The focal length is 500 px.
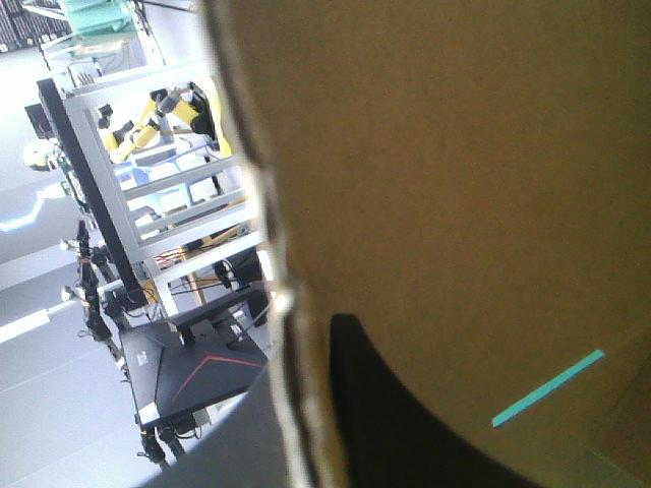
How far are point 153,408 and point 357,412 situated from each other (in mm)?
1516

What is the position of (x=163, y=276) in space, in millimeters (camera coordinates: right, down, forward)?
(-702, 255, 2243)

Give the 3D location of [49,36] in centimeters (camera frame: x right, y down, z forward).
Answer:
(-227.0, -153.1, 424.6)

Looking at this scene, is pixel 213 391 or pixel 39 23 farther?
pixel 39 23

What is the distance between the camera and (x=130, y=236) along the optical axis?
7.164 feet

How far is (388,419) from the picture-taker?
2.93 inches

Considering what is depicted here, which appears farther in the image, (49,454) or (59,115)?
(49,454)

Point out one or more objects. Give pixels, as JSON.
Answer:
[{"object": "slit", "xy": [549, 386]}]

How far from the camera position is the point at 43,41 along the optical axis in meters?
4.23

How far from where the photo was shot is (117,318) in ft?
7.14

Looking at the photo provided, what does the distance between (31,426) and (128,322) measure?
6.302 ft

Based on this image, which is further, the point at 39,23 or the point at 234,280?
the point at 39,23

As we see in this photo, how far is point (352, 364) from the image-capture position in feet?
0.30

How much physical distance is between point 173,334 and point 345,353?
178.6cm

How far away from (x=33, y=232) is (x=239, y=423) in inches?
200.44

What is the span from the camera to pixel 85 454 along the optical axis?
10.538 ft

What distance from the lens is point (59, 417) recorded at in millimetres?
3462

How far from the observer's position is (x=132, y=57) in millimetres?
4281
